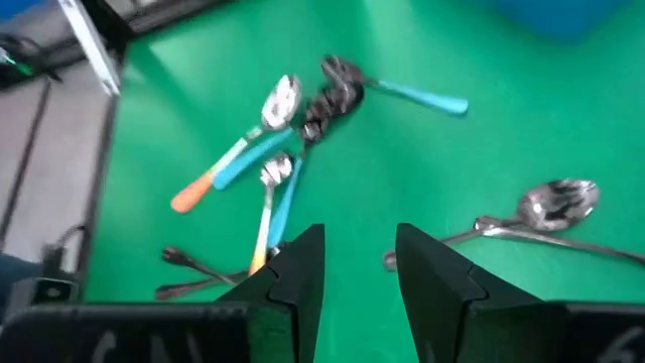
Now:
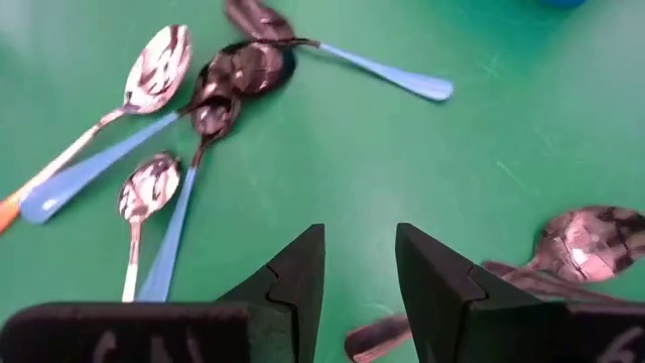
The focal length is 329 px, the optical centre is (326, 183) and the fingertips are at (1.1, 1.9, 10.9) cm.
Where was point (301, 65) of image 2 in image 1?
[367, 94]
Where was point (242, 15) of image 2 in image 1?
[331, 68]
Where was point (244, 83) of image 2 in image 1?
[331, 109]
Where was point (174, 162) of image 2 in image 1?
[288, 157]
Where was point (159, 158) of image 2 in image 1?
[280, 155]
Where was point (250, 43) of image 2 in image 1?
[336, 84]
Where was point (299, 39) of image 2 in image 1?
[366, 79]
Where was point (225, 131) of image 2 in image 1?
[319, 138]
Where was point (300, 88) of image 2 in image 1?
[366, 110]
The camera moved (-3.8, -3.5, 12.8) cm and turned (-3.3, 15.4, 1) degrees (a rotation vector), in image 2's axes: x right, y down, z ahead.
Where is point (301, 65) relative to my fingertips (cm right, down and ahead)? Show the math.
Match in image 1: (367, 94)
Lens distortion: small
Without the rotation = (367, 94) rotated by (3.3, -15.4, -1) degrees = (276, 73)
Parallax in x = 276 − 301 = -25 px
Pixels from centre = 276 − 326 = -50 px
Depth = (focal length × move right − pixels from centre × move ahead) / parallax = (329 × (-3.8) − (-50) × 12.8) / (-25) = (-1250.2 − (-640)) / (-25) = -610.2 / (-25) = 24.4 cm
Right of the camera = (x − centre x) × depth / focal length = (301 − 326) × 24.4 / 329 = -1.9 cm
Down from the camera = (y − centre y) × depth / focal length = (65 − 183) × 24.4 / 329 = -8.8 cm
Offset = (right, down, depth) − fingertips = (-1.9, -8.8, 24.4) − (1.1, 1.9, 10.9) = (-3.0, -10.7, 13.5) cm
Between the fingers? no
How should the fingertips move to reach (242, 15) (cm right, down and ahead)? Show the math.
Match in image 1: (331, 68)
Lens distortion: small
Without the rotation = (331, 68) rotated by (3.3, -15.4, -1) degrees = (237, 43)
Parallax in y = 43 − 15 = 28 px
Pixels from centre = 43 − 183 = -140 px
Depth = (focal length × move down − pixels from centre × move ahead) / parallax = (329 × (-3.5) − (-140) × 12.8) / 28 = (-1151.5 − (-1792)) / 28 = 640.5 / 28 = 22.9 cm
Right of the camera = (x − centre x) × depth / focal length = (242 − 326) × 22.9 / 329 = -5.8 cm
Down from the camera = (y − centre y) × depth / focal length = (15 − 183) × 22.9 / 329 = -11.7 cm
Offset = (right, down, depth) − fingertips = (-5.8, -11.7, 22.9) − (1.1, 1.9, 10.9) = (-6.9, -13.6, 12.0) cm
Between the fingers? no
